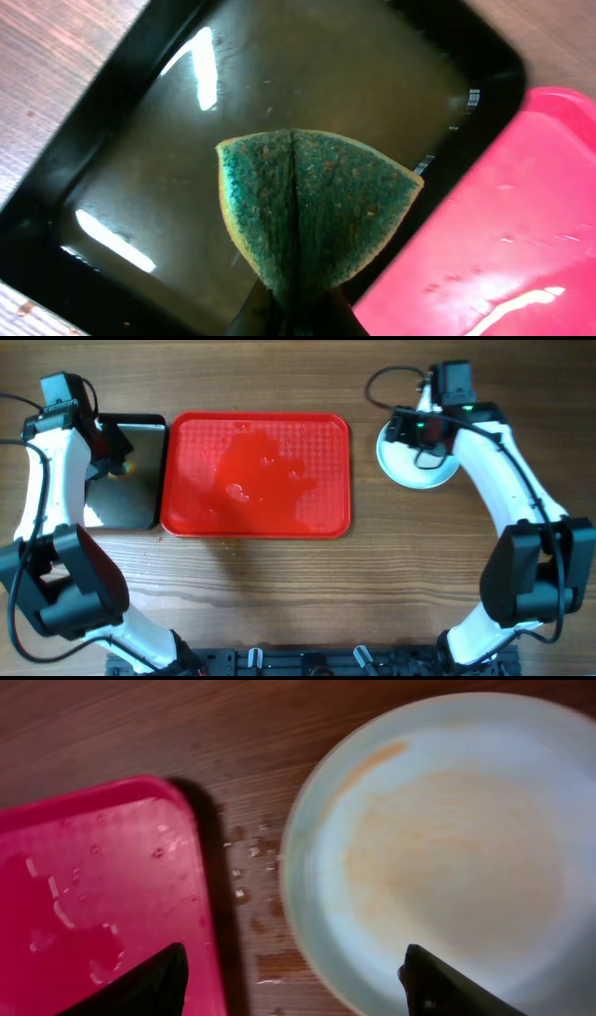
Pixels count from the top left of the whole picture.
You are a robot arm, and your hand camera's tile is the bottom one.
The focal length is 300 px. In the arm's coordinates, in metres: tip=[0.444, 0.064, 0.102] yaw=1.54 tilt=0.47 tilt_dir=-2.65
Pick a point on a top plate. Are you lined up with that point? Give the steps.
Top plate: at (447, 840)
Where the gripper would land: (336, 896)
Offset right in the picture ≈ 0.067 m
Offset up in the picture ≈ 0.037 m
Picture right, in the arm's axes = (cos(yaw), sin(yaw)) = (cos(1.54), sin(1.54)) = (0.031, 1.000)
Picture up, in the arm's axes = (-sin(yaw), cos(yaw)) = (-1.000, 0.031)
Move = offset right × picture right + offset up × picture up = 0.067 × (0.031, 1.000) + 0.037 × (-1.000, 0.031) = (-0.035, 0.068) m
Goal = tip + move = (0.444, 0.064) + (-0.035, 0.068) = (0.409, 0.132) m
Length of the move = √((-0.035)² + 0.068²) = 0.076 m
Lined up (within 0.02 m)? 0.076 ≥ 0.02, so no
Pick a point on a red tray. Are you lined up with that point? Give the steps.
Red tray: at (84, 895)
Where the gripper would land: (336, 896)
Offset right in the picture ≈ -0.221 m
Offset up in the picture ≈ -0.013 m
Picture right, in the arm's axes = (cos(yaw), sin(yaw)) = (cos(1.54), sin(1.54)) = (0.031, 1.000)
Picture up, in the arm's axes = (-sin(yaw), cos(yaw)) = (-1.000, 0.031)
Move = offset right × picture right + offset up × picture up = -0.221 × (0.031, 1.000) + (-0.013) × (-1.000, 0.031) = (0.006, -0.221) m
Goal = tip + move = (0.444, 0.064) + (0.006, -0.221) = (0.450, -0.157) m
Length of the move = √(0.006² + (-0.221)²) = 0.221 m
Lined up (within 0.02 m)? 0.221 ≥ 0.02, so no
